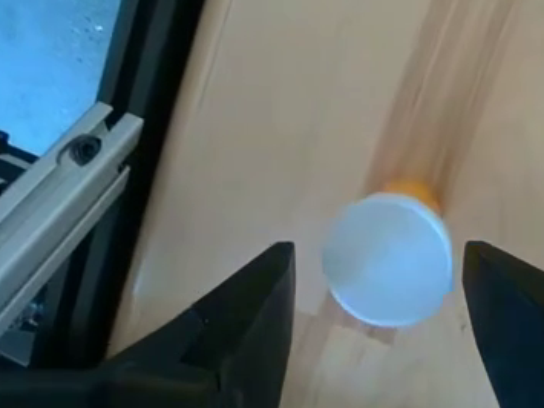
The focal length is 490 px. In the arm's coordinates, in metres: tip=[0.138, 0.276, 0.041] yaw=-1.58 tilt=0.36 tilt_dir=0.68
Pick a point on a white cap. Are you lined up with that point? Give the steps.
White cap: at (386, 256)
Going straight down, the gripper lands at: (392, 258)
Offset right in the image ≈ 0.001 m
Offset up in the image ≈ 0.003 m
Image right, in the arm's axes = (cos(yaw), sin(yaw)) = (cos(-1.58), sin(-1.58)) = (-0.009, -1.000)
Image up, in the arm's axes = (-sin(yaw), cos(yaw)) = (1.000, -0.009)
Move = offset right × image right + offset up × image up = 0.001 × (-0.009, -1.000) + 0.003 × (1.000, -0.009) = (0.003, -0.001) m
Target = tip + move = (0.138, 0.276) + (0.003, -0.001) = (0.141, 0.275) m
Length of the move = √(0.003² + (-0.001)²) = 0.003 m
Lined up (within 0.02 m)? 0.003 < 0.02, so yes
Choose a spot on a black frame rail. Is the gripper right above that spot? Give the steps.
Black frame rail: at (160, 71)
Going straight down, the gripper lands at: (392, 258)
Offset right in the image ≈ -0.085 m
Offset up in the image ≈ 0.048 m
Image right, in the arm's axes = (cos(yaw), sin(yaw)) = (cos(-1.58), sin(-1.58)) = (-0.009, -1.000)
Image up, in the arm's axes = (-sin(yaw), cos(yaw)) = (1.000, -0.009)
Move = offset right × image right + offset up × image up = -0.085 × (-0.009, -1.000) + 0.048 × (1.000, -0.009) = (0.049, 0.085) m
Target = tip + move = (0.138, 0.276) + (0.049, 0.085) = (0.187, 0.361) m
Length of the move = √(0.049² + 0.085²) = 0.098 m
Lined up (within 0.02 m)? 0.098 ≥ 0.02, so no
